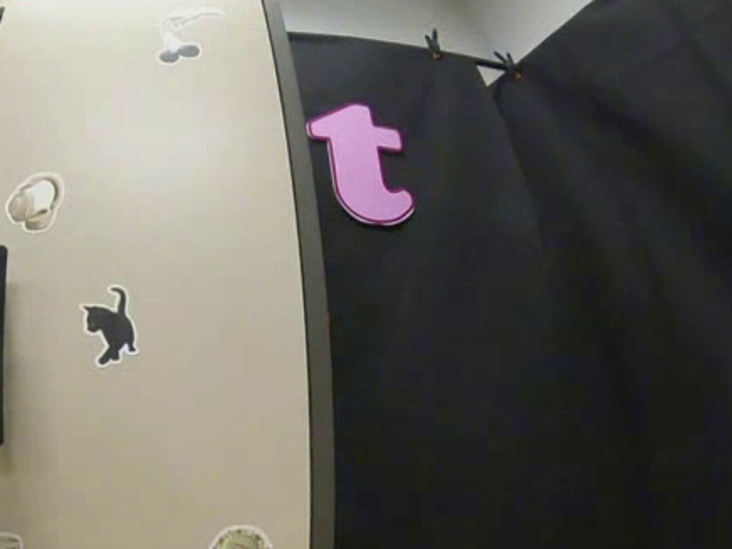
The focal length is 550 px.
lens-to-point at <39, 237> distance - 0.339 meters.
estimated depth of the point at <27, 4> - 0.412 meters.
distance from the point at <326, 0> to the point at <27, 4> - 1.431 meters.
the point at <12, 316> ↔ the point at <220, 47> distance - 0.324 meters.
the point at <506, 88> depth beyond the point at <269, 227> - 0.781 meters.
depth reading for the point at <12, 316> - 0.315 meters.
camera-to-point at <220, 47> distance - 0.442 meters.
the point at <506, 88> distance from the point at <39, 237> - 1.127 meters.
